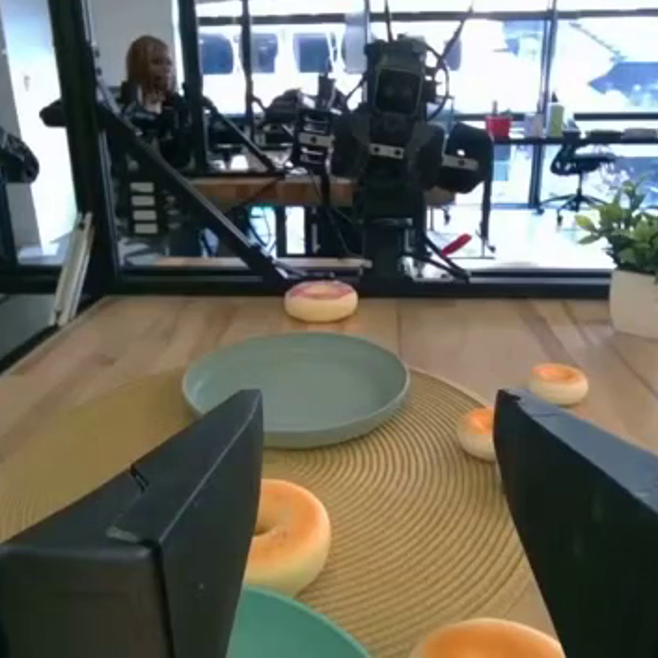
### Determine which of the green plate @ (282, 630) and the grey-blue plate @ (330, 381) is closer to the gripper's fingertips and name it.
the green plate

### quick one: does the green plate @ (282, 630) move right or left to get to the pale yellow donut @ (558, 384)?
right

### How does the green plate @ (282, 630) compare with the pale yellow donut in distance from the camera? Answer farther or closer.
closer

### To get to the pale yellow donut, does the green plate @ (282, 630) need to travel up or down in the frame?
up

